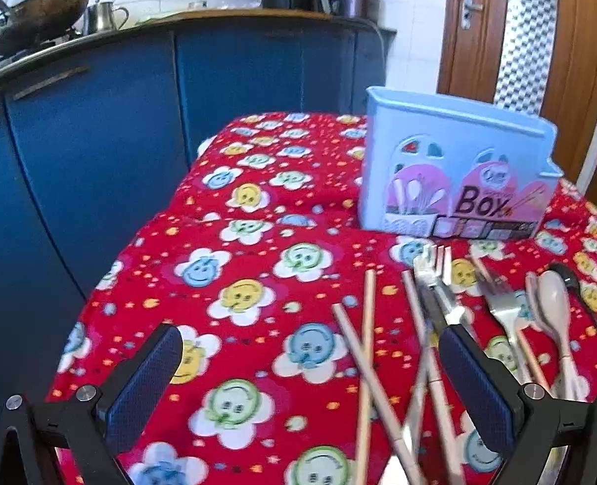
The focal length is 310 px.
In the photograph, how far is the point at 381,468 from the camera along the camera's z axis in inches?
4.29

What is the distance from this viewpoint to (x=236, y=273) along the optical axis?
8.23 inches

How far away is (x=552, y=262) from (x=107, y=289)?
0.367 meters

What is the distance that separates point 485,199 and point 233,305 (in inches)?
8.20

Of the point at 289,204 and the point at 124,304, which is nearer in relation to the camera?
the point at 124,304

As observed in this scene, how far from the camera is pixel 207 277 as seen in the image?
0.675 feet

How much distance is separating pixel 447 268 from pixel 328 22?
3.396 ft

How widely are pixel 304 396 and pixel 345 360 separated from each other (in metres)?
0.031

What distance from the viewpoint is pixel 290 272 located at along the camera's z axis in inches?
8.26

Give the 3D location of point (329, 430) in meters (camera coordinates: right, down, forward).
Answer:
(0.014, 0.090, 0.126)

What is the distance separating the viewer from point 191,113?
0.647 meters

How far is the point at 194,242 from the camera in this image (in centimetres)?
23.2

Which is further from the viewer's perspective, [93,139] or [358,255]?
[93,139]

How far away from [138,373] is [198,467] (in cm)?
7.3

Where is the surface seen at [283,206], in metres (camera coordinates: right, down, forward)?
(-0.015, -0.034, 0.295)

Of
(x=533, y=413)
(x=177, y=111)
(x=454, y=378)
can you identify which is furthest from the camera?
(x=177, y=111)

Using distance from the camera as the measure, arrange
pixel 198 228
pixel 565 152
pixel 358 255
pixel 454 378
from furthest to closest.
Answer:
1. pixel 565 152
2. pixel 198 228
3. pixel 358 255
4. pixel 454 378

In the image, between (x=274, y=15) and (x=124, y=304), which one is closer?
(x=124, y=304)

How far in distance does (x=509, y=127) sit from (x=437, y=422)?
0.200 meters

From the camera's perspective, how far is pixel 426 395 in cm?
13.6

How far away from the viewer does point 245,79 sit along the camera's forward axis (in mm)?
731

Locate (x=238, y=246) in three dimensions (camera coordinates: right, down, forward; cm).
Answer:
(-4.5, 0.3, 22.9)

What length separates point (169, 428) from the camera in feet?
0.399
